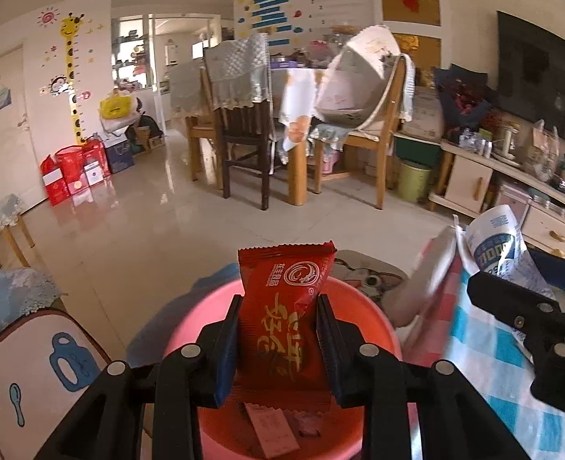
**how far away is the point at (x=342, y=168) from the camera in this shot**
approx. 1.92 metres

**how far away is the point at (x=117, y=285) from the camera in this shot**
approx. 0.96 metres

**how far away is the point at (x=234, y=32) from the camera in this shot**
approx. 2.03 metres

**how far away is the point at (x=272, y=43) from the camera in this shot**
approx. 1.87 metres

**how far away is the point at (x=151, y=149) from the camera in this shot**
approx. 2.89 metres

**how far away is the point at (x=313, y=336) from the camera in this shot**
approx. 0.09 metres

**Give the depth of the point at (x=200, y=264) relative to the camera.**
approx. 1.10 metres

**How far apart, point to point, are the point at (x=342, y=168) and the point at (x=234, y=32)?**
approx. 1.86 metres

